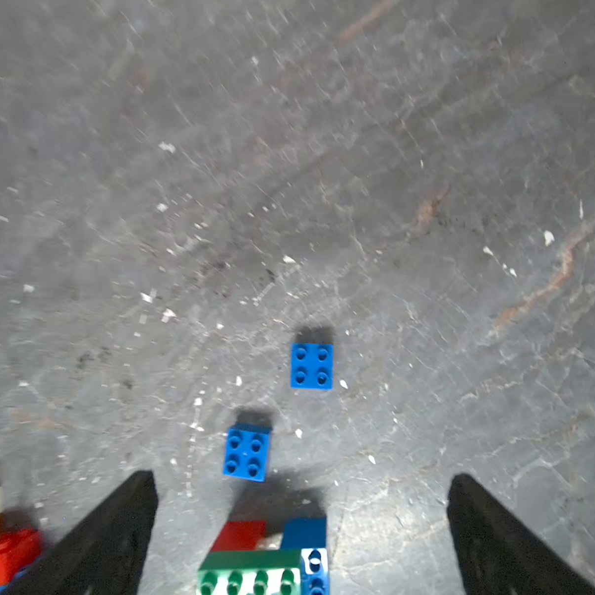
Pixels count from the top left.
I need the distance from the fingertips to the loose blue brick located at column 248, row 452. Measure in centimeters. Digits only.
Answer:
16.7
